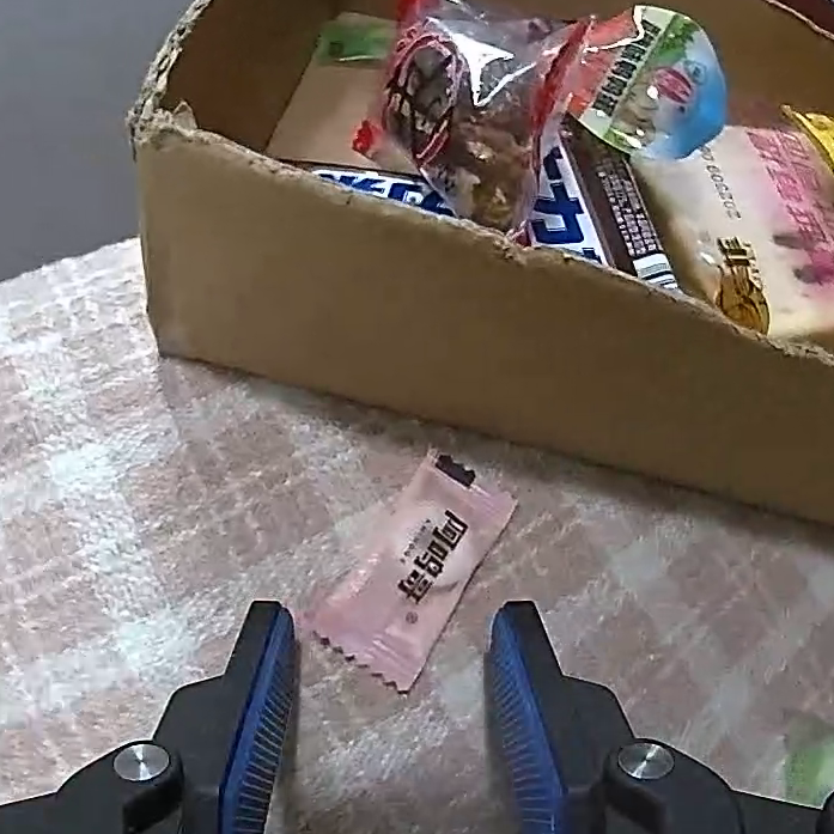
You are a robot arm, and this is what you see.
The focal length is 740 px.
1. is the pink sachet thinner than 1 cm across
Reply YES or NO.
NO
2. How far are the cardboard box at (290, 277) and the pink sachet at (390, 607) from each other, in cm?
7 cm
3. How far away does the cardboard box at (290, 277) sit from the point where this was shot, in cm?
13 cm
